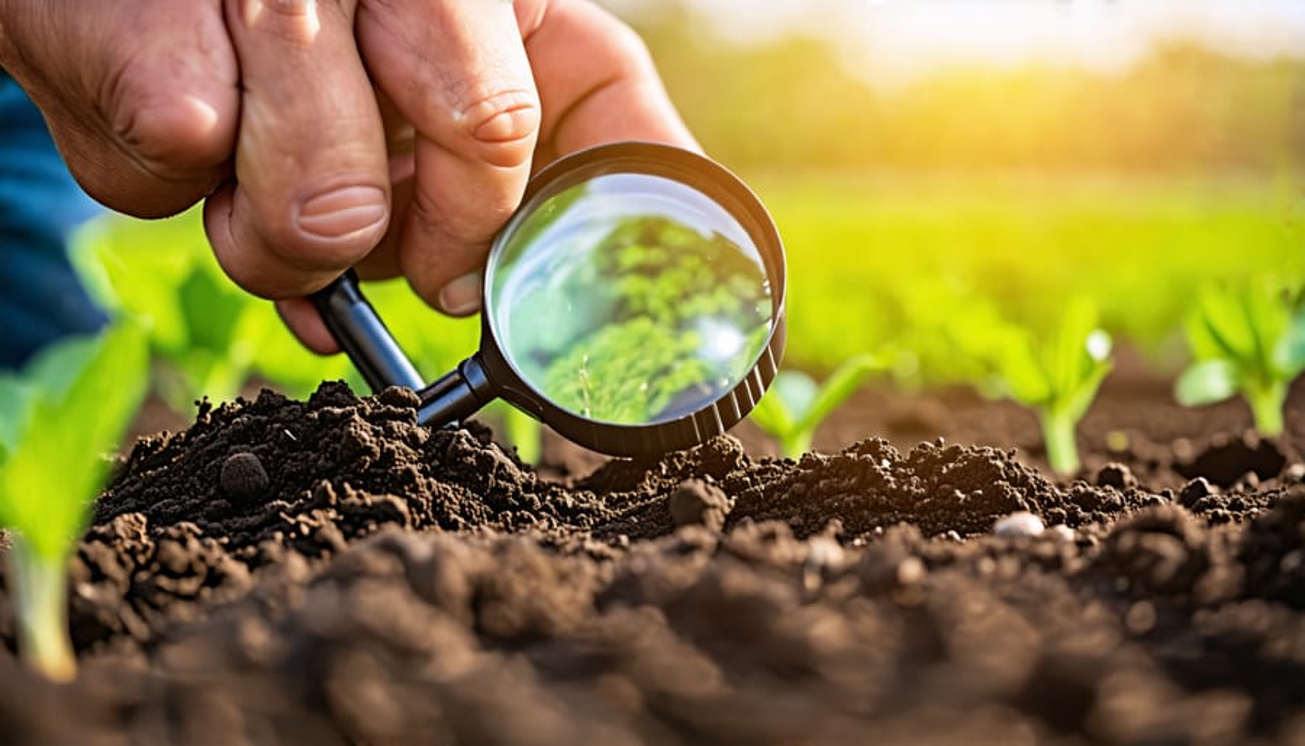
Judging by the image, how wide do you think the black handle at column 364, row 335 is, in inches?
~0.3 inches
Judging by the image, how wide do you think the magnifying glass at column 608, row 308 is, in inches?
~2.0 inches
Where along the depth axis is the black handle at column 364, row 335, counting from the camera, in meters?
~0.287 meters
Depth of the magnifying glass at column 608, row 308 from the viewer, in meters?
~0.305 meters
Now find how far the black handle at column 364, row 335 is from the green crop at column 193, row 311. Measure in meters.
~0.113 meters
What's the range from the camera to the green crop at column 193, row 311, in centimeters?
~38.7 centimeters
